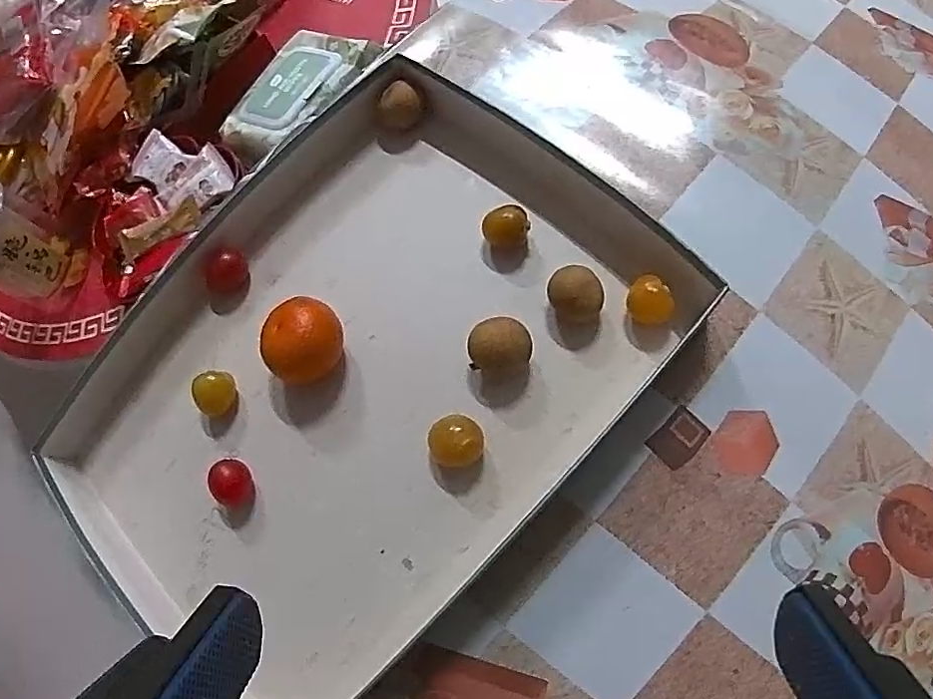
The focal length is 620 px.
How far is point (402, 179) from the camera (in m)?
0.297
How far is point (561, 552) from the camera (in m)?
0.265
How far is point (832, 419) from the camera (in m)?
0.266
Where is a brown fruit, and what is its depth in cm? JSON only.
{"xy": [500, 342], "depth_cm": 25.3}
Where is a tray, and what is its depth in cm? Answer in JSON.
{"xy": [356, 544], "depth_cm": 26.2}
